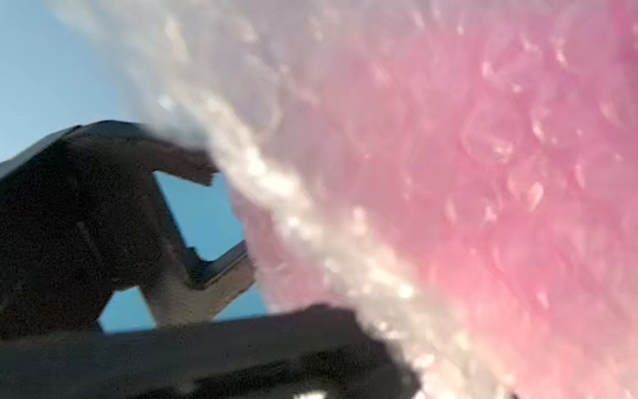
Please tell me the depth of the point at (494, 388) as seen from the camera. Measure in cm. Roughly is fine.
Answer: Looking through the camera, the point at (494, 388) is about 9 centimetres away.
Depth comparison between the point at (484, 387) and the point at (36, 219): which is farther?
Answer: In this photo, of the point at (484, 387) and the point at (36, 219), the more distant one is the point at (36, 219).
What depth does the camera see the point at (45, 145) at (cm)? Roughly is fine.
Answer: The distance from the camera to the point at (45, 145) is 16 centimetres.
How far into the scene is the point at (50, 254), counting from the camera (cm)? Roughly is fine.
Answer: The camera sees the point at (50, 254) at a depth of 16 centimetres.
So how far is the point at (36, 219) from the point at (494, 388) (cm)? Roughly is fine.
Answer: A string stretched from the point at (36, 219) to the point at (494, 388) would measure 12 centimetres.
Estimate the distance that separates the point at (50, 254) and the point at (45, 145). Measure in cm. Roughly is fine.
Answer: Measured in 3D, the distance from the point at (50, 254) to the point at (45, 145) is 3 centimetres.
